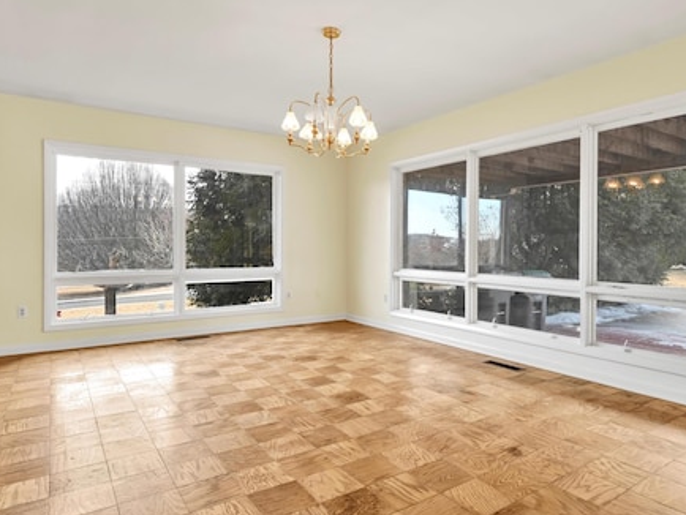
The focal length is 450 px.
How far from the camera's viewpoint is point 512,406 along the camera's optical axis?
10.4 ft

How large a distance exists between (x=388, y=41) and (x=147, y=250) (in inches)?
149

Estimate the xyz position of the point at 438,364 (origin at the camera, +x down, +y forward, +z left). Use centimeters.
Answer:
(102, 432, -93)

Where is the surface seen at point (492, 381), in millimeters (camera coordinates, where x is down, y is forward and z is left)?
(1037, 3757, -1263)

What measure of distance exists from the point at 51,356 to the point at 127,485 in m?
3.19

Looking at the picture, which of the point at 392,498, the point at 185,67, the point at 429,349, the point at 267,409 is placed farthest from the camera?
the point at 429,349

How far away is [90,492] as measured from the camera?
2.23 meters

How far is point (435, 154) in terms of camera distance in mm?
5334

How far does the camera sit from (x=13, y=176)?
15.9 ft

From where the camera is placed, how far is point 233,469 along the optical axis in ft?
7.87

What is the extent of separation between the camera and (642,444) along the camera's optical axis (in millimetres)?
2544

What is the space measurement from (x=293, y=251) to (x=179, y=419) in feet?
11.8

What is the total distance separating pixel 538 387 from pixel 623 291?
106 cm

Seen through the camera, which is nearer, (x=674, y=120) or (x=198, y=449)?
(x=198, y=449)

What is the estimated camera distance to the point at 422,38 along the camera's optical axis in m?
3.25

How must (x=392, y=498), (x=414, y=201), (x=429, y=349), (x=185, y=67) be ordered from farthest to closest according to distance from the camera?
1. (x=414, y=201)
2. (x=429, y=349)
3. (x=185, y=67)
4. (x=392, y=498)

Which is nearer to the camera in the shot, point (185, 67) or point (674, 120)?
point (674, 120)

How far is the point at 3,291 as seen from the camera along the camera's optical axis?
15.8 ft

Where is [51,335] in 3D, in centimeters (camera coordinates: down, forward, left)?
(82, 504, 306)

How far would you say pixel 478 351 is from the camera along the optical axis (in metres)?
4.75

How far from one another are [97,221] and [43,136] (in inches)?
39.8

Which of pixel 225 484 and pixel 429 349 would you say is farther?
pixel 429 349

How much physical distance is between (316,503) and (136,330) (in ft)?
13.4
